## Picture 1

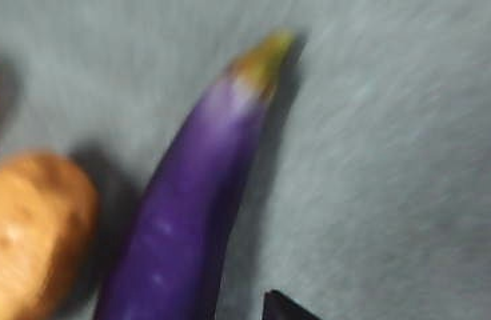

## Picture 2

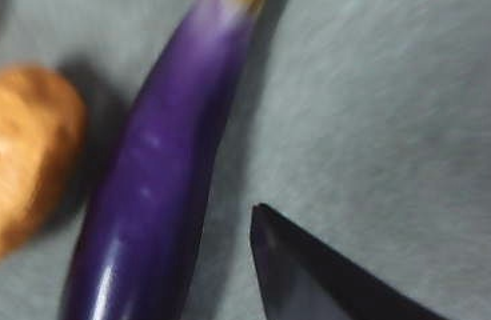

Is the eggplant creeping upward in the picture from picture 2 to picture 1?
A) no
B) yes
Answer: A
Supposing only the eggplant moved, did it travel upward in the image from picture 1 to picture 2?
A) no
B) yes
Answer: B
